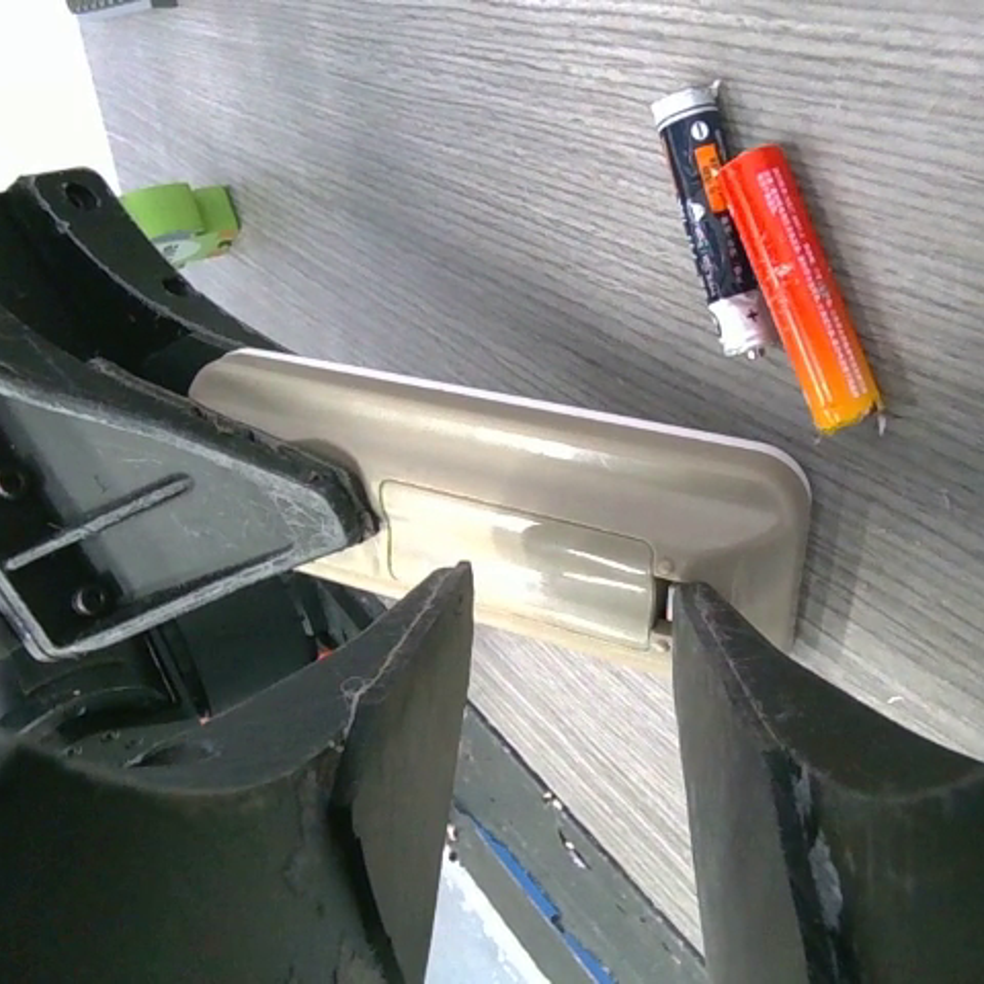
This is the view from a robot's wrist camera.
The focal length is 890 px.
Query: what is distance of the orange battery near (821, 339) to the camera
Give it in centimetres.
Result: The orange battery near (821, 339) is at a depth of 12.9 centimetres.
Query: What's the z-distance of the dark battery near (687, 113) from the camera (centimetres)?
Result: In camera coordinates, the dark battery near (687, 113) has a depth of 13.7 centimetres.
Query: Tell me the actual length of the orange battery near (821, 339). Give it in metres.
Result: At its longest, the orange battery near (821, 339) measures roughly 0.043 metres.
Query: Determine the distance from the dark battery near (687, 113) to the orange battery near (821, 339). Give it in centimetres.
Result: Taking depth into account, the dark battery near (687, 113) and the orange battery near (821, 339) are 4.1 centimetres apart.
